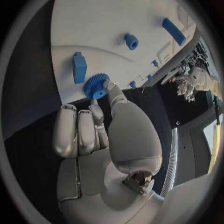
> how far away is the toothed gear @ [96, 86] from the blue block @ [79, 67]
Best guess: 61 mm.
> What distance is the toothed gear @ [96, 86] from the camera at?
Looks like 111 mm.
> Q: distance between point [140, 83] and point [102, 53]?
It comes to 275 mm.
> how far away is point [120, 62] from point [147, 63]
roughly 107 mm
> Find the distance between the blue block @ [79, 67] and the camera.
Roughly 50 mm from the viewpoint.
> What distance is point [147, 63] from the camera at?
About 148 mm from the camera.
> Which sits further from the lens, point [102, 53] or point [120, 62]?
Point [120, 62] sits farther back.
